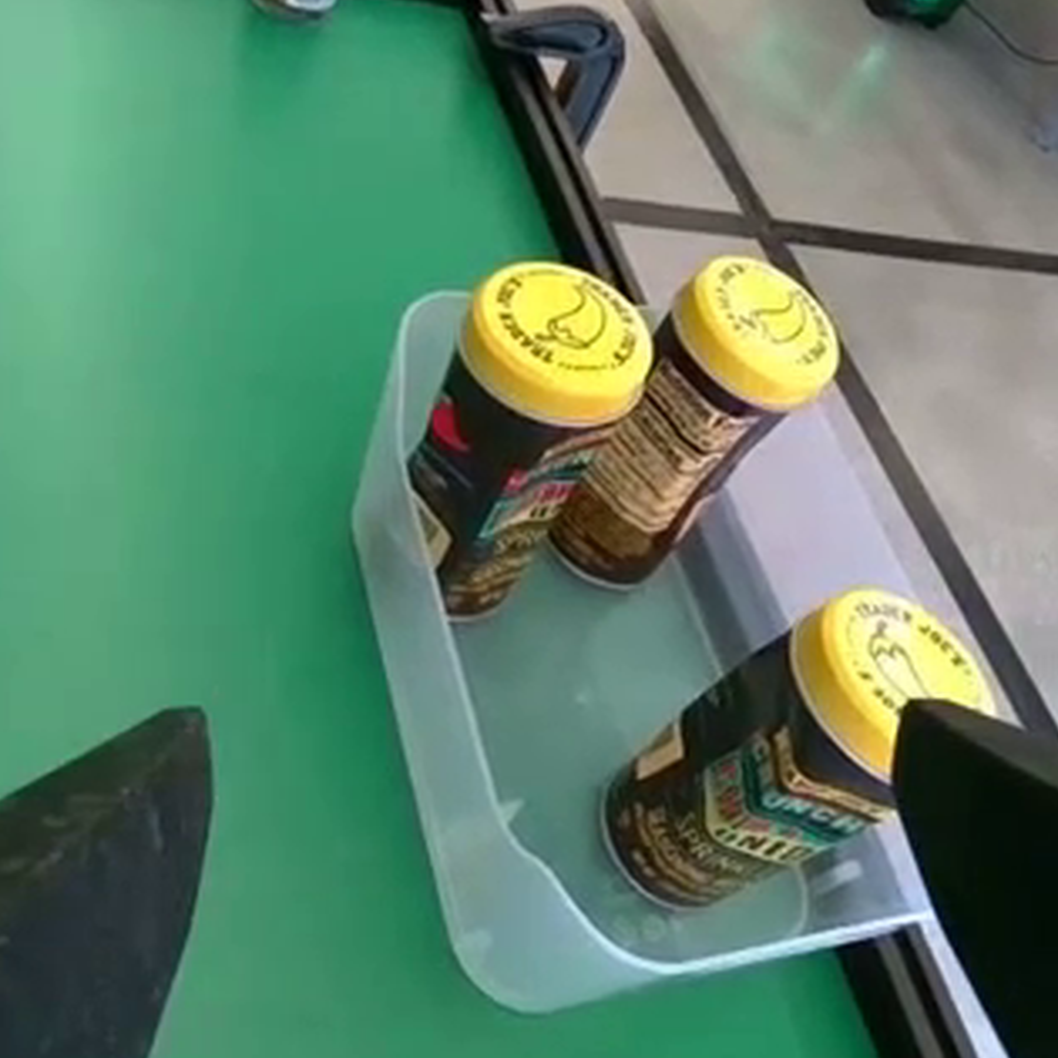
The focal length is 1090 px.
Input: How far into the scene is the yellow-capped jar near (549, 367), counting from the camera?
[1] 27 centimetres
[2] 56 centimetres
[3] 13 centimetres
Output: 1
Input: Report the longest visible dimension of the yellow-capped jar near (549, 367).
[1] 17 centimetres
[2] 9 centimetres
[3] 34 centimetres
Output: 2
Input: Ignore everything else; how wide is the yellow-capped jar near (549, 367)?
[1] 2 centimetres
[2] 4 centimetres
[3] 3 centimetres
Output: 2
